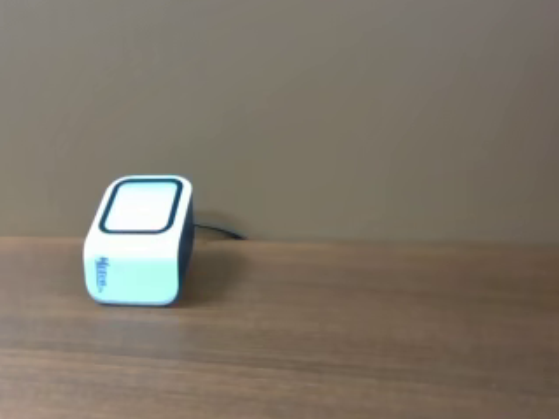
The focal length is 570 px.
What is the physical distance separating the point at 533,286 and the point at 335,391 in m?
0.24

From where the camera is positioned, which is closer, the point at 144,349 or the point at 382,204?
the point at 144,349

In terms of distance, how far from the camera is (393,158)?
60.8cm

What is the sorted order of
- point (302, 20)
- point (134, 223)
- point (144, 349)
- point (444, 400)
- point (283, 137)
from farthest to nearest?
point (283, 137) → point (302, 20) → point (134, 223) → point (144, 349) → point (444, 400)

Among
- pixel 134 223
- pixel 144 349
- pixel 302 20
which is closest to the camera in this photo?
pixel 144 349

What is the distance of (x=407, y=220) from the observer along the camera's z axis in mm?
631

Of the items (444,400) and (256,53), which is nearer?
(444,400)

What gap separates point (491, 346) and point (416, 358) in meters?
0.06

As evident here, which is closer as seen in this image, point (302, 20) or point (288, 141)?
point (302, 20)

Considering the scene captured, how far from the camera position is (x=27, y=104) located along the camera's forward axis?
614 mm

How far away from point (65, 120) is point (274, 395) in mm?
397

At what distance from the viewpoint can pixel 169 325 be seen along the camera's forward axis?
479 mm

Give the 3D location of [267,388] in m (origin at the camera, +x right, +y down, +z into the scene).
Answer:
(-0.009, 0.128, 0.402)

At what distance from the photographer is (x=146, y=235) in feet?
1.66

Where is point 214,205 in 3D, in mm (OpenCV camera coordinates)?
(-74, -4, 642)

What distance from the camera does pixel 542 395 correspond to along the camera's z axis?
399 mm

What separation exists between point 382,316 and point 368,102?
0.716ft

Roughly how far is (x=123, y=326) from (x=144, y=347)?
0.131ft

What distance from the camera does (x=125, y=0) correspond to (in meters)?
0.57

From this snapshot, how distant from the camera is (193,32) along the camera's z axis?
1.887 feet

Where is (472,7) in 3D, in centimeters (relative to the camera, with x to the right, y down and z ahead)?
(17.1, -18.1, 55.2)

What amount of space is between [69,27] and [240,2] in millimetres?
181

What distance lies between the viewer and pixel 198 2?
1.852ft
